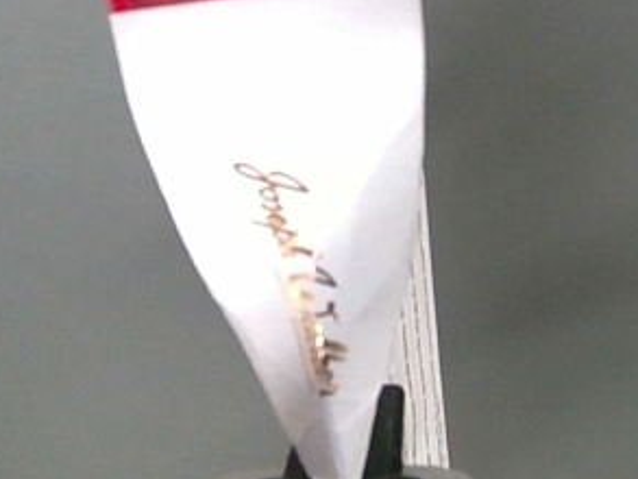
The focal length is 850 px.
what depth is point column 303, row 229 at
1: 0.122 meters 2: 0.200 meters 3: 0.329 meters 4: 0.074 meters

1: 0.122 meters

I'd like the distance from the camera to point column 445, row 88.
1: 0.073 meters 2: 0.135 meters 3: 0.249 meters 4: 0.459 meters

4: 0.459 meters

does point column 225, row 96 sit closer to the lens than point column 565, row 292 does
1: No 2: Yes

2: Yes

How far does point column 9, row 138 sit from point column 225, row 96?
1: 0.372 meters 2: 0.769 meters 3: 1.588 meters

1: 0.372 meters

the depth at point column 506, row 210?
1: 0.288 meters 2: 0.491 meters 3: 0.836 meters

2: 0.491 meters

